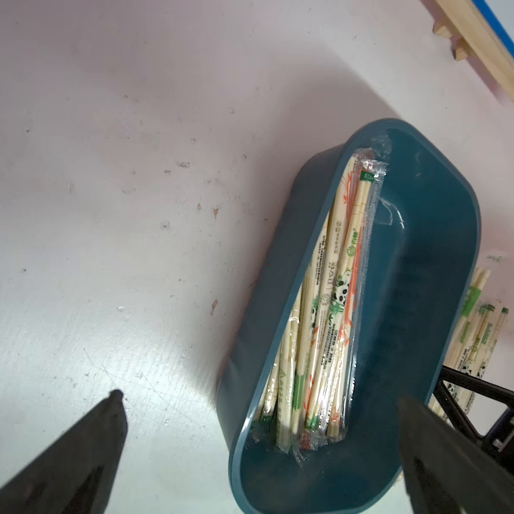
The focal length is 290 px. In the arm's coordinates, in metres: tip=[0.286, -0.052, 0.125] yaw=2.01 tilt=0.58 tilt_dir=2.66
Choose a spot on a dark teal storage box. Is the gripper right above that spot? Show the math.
Dark teal storage box: at (425, 227)
Going straight down, the gripper lands at: (180, 312)
Error right in the picture ~ 0.224 m
Error up in the picture ~ 0.049 m
Picture right, in the arm's axes = (cos(yaw), sin(yaw)) = (cos(2.01), sin(2.01)) = (-0.425, 0.905)
Picture up, in the arm's axes = (-sin(yaw), cos(yaw)) = (-0.905, -0.425)
Move = error right * picture right + error up * picture up = 0.224 * (-0.425, 0.905) + 0.049 * (-0.905, -0.425) = (-0.140, 0.182) m
Goal = tip + move = (0.286, -0.052) + (-0.140, 0.182) = (0.146, 0.130) m
Distance to move = sqrt((-0.140)**2 + 0.182**2) = 0.230 m
Lined up (within 0.02 m)? 0.230 >= 0.02, so no
